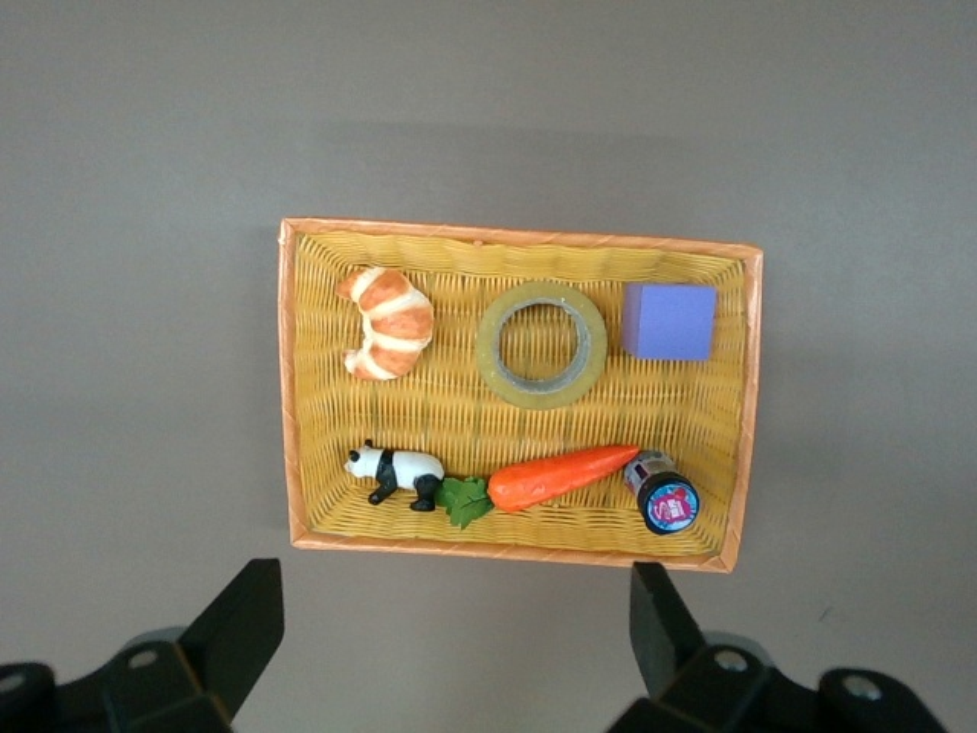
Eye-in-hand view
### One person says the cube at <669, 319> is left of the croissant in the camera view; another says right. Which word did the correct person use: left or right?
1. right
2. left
1

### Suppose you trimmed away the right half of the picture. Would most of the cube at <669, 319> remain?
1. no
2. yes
1

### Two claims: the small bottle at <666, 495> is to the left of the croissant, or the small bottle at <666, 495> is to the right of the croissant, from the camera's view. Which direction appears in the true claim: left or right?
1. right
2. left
1

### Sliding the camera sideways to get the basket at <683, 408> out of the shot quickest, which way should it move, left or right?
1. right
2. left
2

